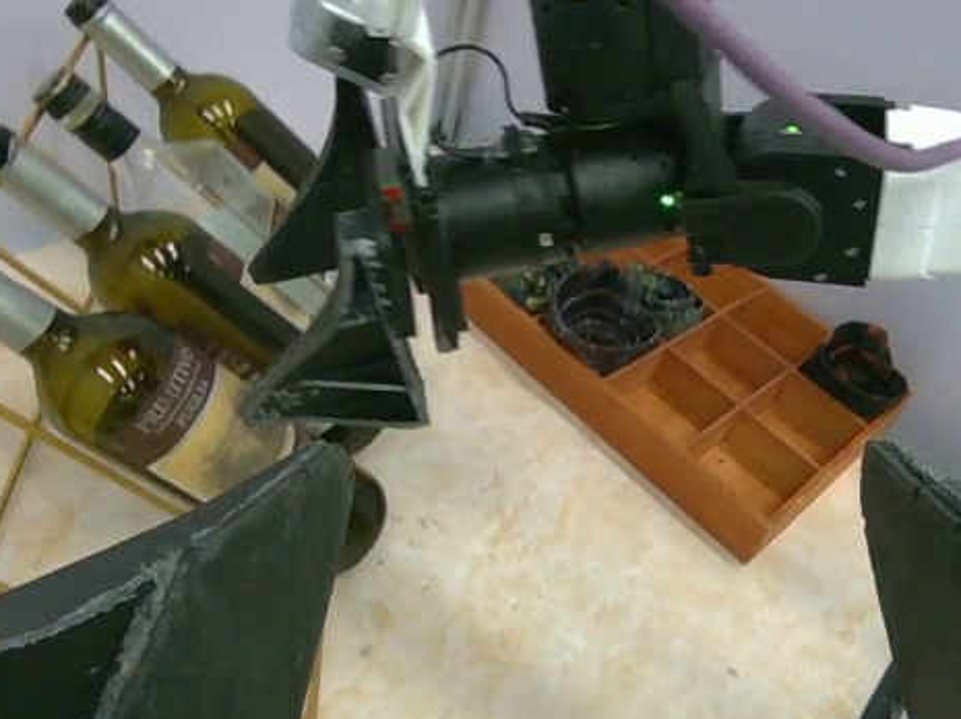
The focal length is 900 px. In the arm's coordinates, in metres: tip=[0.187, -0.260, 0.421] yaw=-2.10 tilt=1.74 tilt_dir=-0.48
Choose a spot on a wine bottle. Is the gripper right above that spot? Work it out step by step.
Wine bottle: at (139, 397)
Where the gripper would land: below the picture
Offset right in the picture ≈ -0.174 m
Offset up in the picture ≈ 0.225 m
Picture right, in the arm's axes = (cos(yaw), sin(yaw)) = (cos(-2.10), sin(-2.10)) = (-0.505, -0.863)
Picture up, in the arm's axes = (-sin(yaw), cos(yaw)) = (0.863, -0.505)
Move = offset right × picture right + offset up × picture up = -0.174 × (-0.505, -0.863) + 0.225 × (0.863, -0.505) = (0.282, 0.037) m
Goal = tip + move = (0.187, -0.260) + (0.282, 0.037) = (0.469, -0.223) m
Length of the move = √(0.282² + 0.037²) = 0.284 m
Lined up (within 0.02 m)? 0.284 ≥ 0.02, so no
